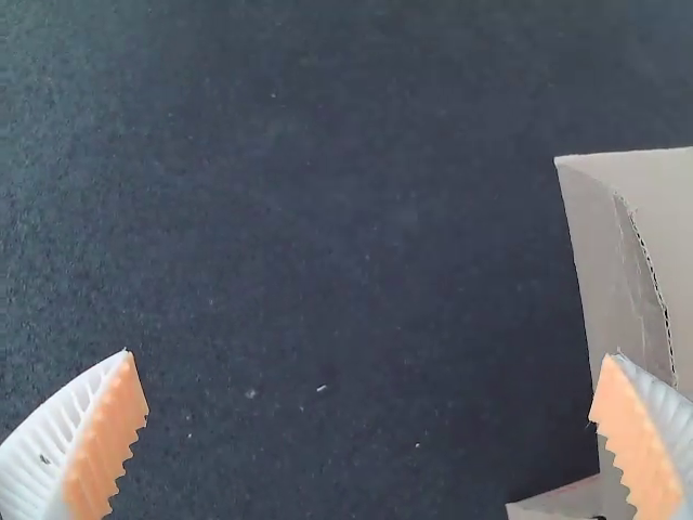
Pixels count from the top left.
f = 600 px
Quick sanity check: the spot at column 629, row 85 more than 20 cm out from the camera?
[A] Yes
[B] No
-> [A]
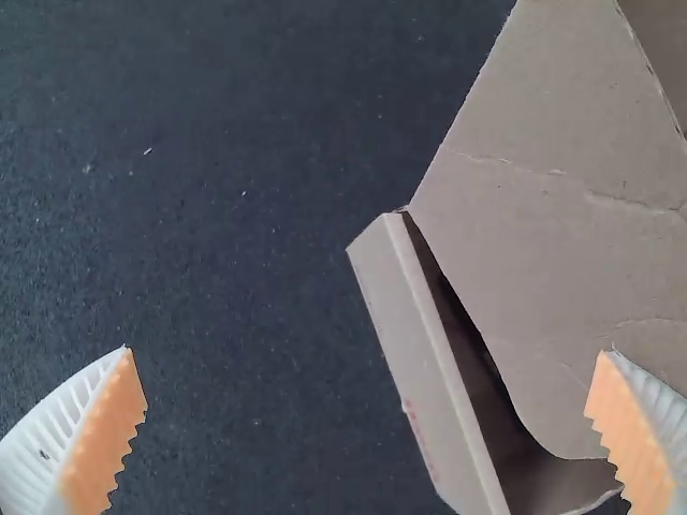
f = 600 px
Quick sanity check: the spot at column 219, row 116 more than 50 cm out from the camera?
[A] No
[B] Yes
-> [A]
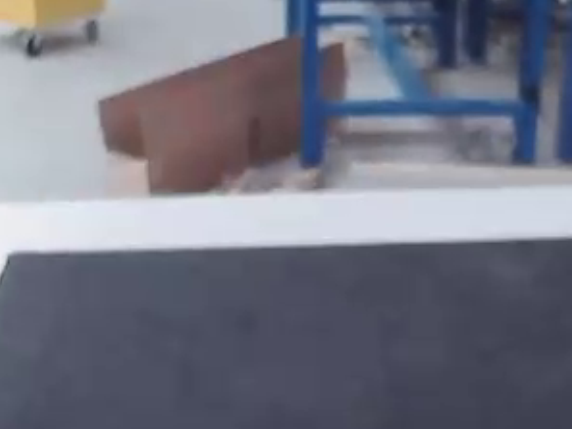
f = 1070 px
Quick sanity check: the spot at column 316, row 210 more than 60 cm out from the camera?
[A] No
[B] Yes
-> [B]
